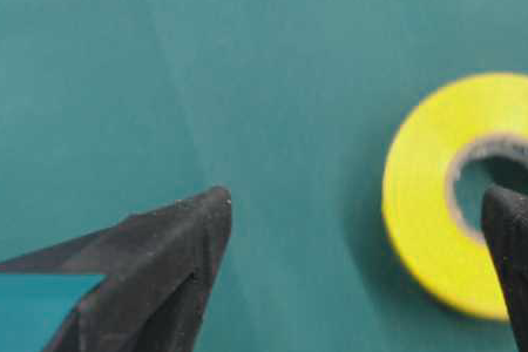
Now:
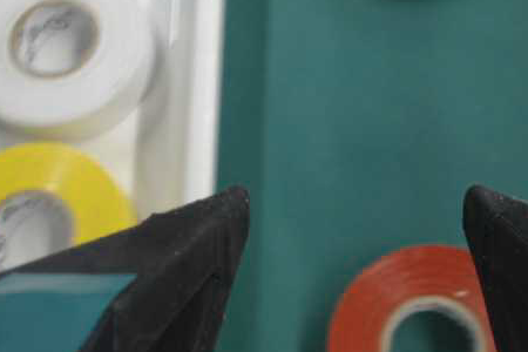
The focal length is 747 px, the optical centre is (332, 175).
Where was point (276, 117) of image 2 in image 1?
out of view
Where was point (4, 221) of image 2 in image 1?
out of view
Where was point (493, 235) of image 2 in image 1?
on the gripper
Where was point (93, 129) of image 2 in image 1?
out of view
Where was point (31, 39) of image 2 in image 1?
out of view
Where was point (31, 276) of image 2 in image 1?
on the gripper
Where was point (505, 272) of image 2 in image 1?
on the gripper
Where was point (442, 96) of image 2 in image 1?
out of view
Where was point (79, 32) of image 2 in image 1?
out of view
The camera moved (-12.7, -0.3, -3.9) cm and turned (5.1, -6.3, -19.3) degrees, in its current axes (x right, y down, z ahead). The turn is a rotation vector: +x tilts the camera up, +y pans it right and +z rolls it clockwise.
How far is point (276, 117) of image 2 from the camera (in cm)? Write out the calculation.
Same point in image 1: out of view, so can't triangulate
Estimated depth ~ 31.5 cm
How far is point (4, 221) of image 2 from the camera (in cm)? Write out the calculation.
Same point in image 1: out of view, so can't triangulate
Estimated depth ~ 29.6 cm
